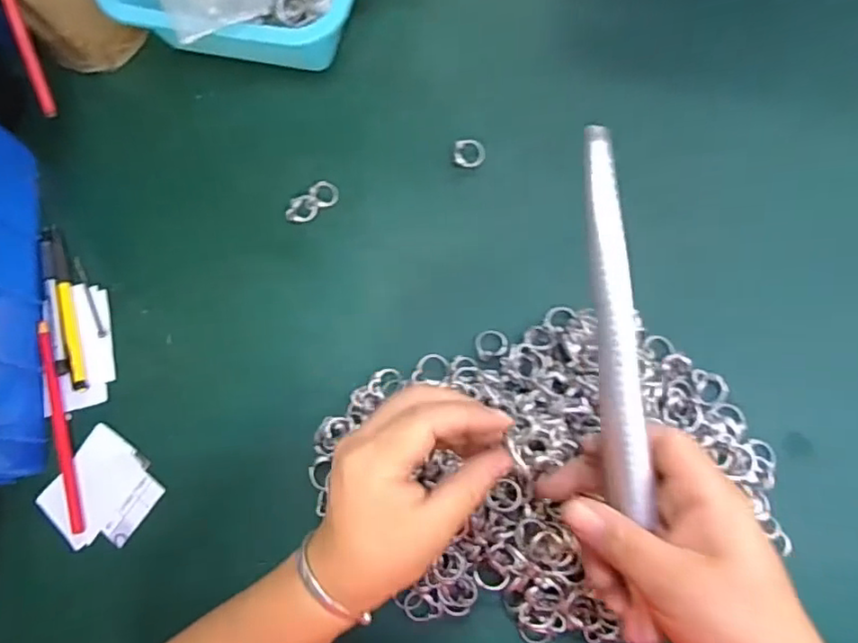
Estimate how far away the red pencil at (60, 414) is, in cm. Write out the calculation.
Edge pixels: (39, 322), (80, 535)
True span across the line of sight ≈ 16.5 cm
Span in the image = sqrt((80 - 39)^2 + (535 - 322)^2) = 217 px
Focal length ≈ 590 px
Depth = focal length * true span / span in the image = 590 * 16.5 / 217 = 44.9 cm
